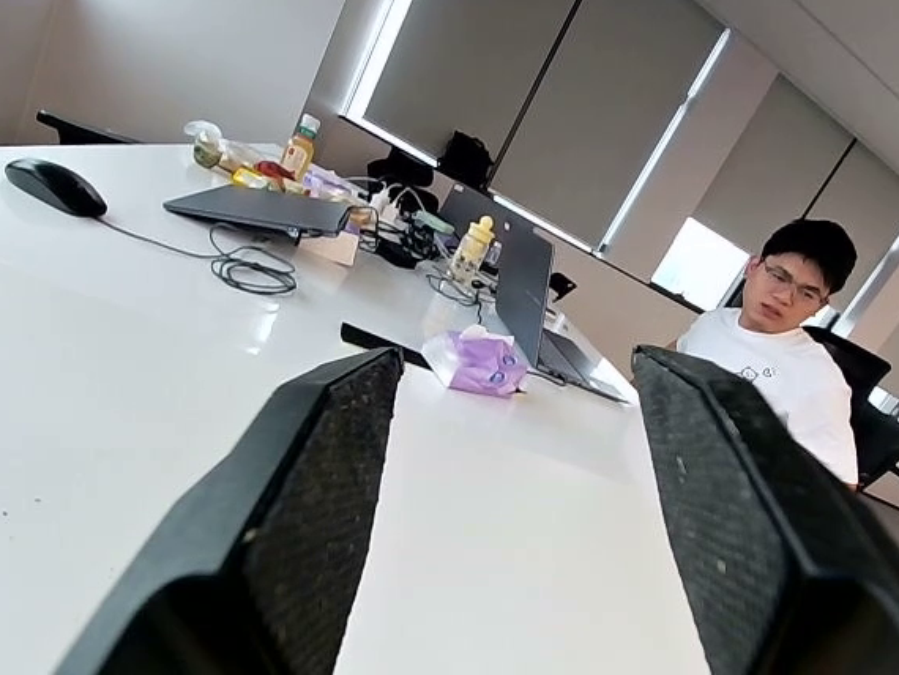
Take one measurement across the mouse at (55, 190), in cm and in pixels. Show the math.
Real size ≈ 4.7 cm
Opposite edges: (48, 204), (67, 168)
Size in pixels = √((67 − 48)² + (204 − 168)²) = 41 px
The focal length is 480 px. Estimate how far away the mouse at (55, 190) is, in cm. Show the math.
Depth = focal length × real size / size in pixels = 480 × 4.7 / 41 = 55.0 cm
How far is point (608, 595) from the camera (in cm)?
40.7
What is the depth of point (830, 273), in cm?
99.4
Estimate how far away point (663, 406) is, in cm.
8.6
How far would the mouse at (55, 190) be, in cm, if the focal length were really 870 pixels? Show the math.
Depth = focal length × real size / size in pixels = 870 × 4.7 / 41 = 99.7 cm
